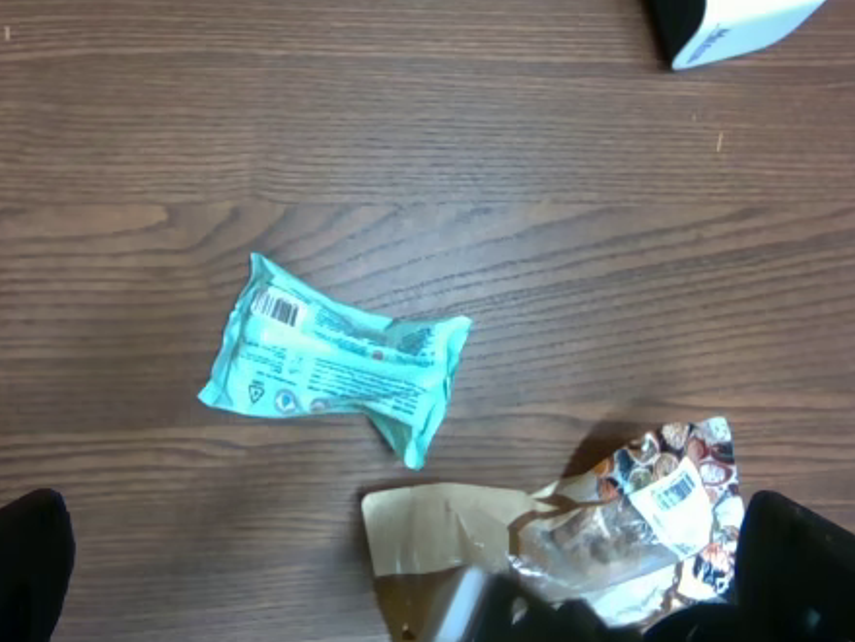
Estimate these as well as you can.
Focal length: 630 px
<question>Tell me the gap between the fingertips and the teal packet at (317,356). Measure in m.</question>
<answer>0.236</answer>
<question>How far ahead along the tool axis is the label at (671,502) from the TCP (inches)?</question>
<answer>6.6</answer>
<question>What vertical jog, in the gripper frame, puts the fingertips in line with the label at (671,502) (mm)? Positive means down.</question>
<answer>156</answer>
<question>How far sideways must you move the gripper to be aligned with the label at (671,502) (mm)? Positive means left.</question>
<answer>-138</answer>
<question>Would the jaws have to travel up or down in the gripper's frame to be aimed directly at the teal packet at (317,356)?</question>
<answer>down</answer>
